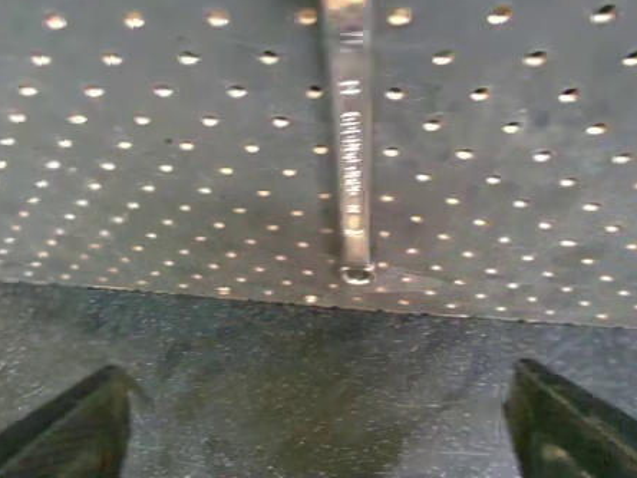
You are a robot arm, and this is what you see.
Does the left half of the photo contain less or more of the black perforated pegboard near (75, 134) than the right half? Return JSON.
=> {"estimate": "more"}
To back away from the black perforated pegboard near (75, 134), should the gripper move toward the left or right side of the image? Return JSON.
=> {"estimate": "right"}
